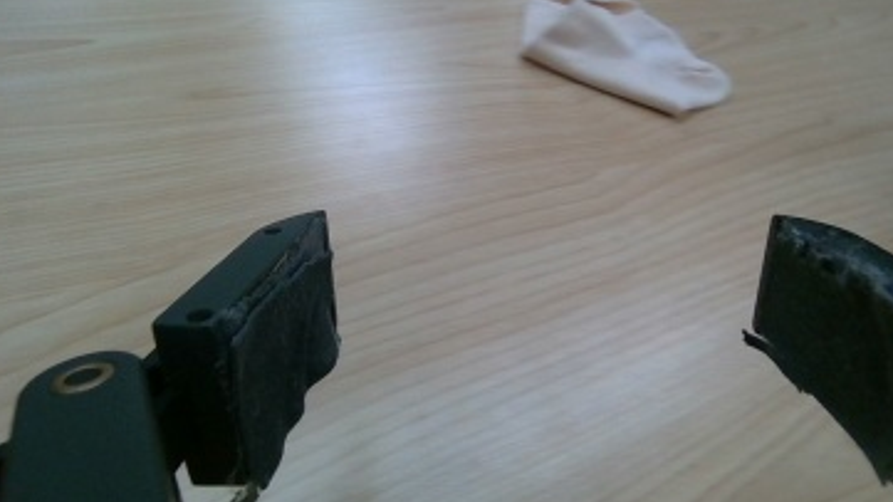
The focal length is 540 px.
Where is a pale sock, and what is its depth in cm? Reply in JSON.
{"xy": [592, 35], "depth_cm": 27.4}
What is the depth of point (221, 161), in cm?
20.2
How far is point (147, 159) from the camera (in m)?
0.197
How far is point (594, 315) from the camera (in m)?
0.180
